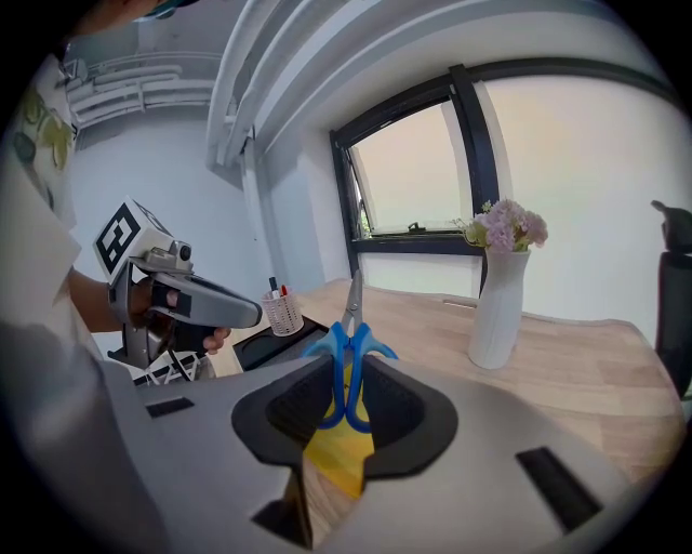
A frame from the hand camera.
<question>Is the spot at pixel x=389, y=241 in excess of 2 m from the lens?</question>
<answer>no</answer>
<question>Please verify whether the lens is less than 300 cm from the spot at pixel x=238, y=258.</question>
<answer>yes</answer>
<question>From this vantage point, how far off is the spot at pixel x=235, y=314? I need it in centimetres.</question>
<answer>about 13.1 cm</answer>
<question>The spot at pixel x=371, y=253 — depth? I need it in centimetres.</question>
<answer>about 121.0 cm</answer>
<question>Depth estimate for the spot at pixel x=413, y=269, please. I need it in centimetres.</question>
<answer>about 101.5 cm</answer>
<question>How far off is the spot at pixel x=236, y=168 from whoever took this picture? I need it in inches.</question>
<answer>about 54.6 in</answer>
